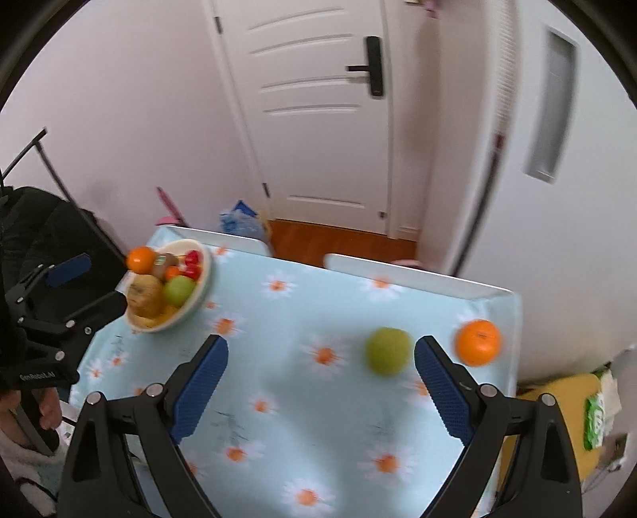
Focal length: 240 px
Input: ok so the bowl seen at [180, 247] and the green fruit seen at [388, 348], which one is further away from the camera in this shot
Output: Of the bowl seen at [180, 247] and the green fruit seen at [388, 348], the one sitting further away is the bowl.
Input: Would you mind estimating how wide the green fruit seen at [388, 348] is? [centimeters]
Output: The width of the green fruit seen at [388, 348] is 5.3 cm.
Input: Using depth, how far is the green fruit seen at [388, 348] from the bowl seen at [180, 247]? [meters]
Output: Taking depth into account, the green fruit seen at [388, 348] and the bowl seen at [180, 247] are 0.411 m apart.
